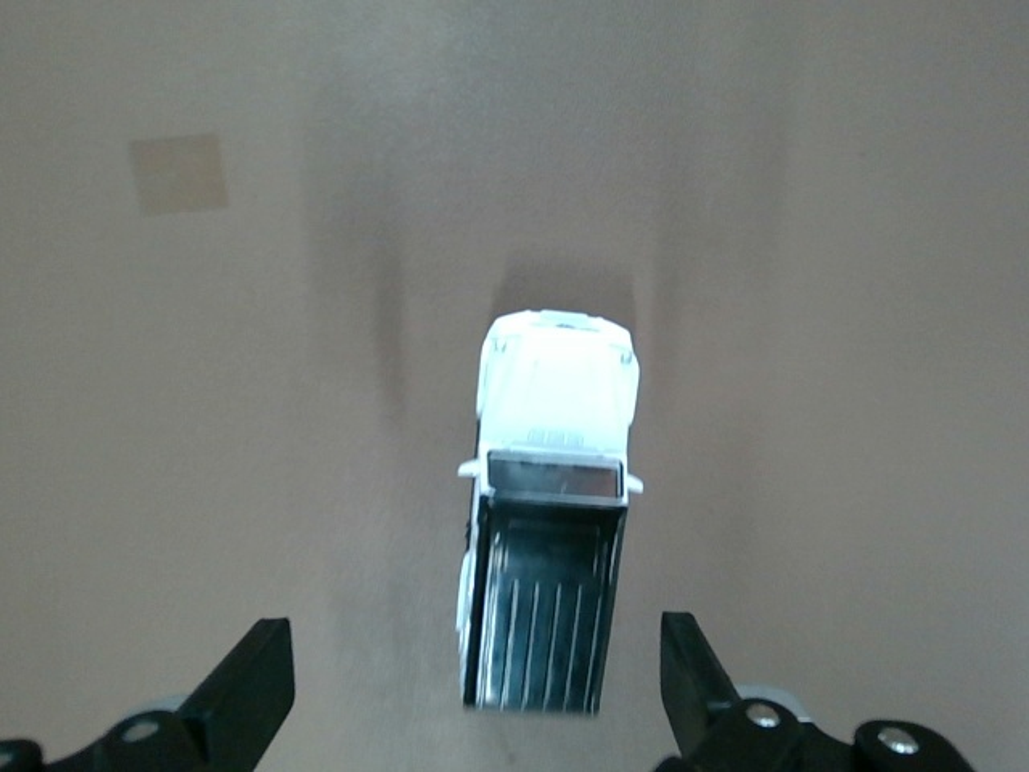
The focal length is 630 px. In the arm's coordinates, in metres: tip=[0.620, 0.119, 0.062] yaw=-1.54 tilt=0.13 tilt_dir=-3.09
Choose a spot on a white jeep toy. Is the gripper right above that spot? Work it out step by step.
White jeep toy: at (545, 531)
Going straight down, the gripper lands at: (483, 595)
Error right in the picture ≈ 0.019 m
Error up in the picture ≈ 0.018 m
Picture right, in the arm's axes = (cos(yaw), sin(yaw)) = (cos(-1.54), sin(-1.54)) = (0.031, -1.000)
Picture up, in the arm's axes = (-sin(yaw), cos(yaw)) = (1.000, 0.031)
Move = error right * picture right + error up * picture up = 0.019 * (0.031, -1.000) + 0.018 * (1.000, 0.031) = (0.019, -0.018) m
New position = tip + move = (0.620, 0.119) + (0.019, -0.018) = (0.639, 0.101) m
Distance to move = sqrt(0.019^2 + (-0.018)^2) = 0.026 m
Lined up (within 0.02 m)? 0.026 >= 0.02, so no
